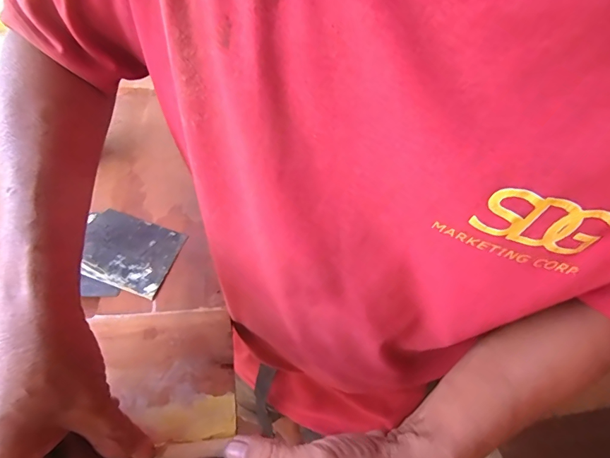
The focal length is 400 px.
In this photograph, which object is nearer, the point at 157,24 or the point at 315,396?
the point at 157,24

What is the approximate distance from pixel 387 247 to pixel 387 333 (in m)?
0.085

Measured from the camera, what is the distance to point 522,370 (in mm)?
313

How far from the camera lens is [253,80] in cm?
21.6

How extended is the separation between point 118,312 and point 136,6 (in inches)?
10.07

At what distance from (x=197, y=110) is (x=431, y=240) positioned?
0.553 ft

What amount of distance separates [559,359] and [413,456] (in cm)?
13.6

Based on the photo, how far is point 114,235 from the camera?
0.432 m

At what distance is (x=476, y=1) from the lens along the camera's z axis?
16.4 centimetres

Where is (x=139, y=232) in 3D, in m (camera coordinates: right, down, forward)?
(-0.184, 0.004, 0.441)

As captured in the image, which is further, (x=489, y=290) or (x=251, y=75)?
(x=489, y=290)

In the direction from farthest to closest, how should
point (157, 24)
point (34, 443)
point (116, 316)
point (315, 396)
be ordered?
point (315, 396), point (116, 316), point (157, 24), point (34, 443)

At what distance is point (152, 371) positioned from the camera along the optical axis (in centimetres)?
33.4

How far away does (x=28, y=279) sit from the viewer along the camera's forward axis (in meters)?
0.237

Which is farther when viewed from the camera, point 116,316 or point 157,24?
point 116,316

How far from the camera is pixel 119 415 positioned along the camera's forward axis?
0.262m

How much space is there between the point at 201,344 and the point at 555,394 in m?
0.284

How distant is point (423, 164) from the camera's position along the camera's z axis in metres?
0.218

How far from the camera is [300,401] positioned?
484 mm

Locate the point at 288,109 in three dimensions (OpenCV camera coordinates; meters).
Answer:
(-0.009, -0.067, 0.225)

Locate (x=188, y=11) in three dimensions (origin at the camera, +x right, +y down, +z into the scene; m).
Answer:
(-0.065, -0.120, 0.220)

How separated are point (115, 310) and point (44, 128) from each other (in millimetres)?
171

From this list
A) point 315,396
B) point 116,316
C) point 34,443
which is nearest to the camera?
point 34,443
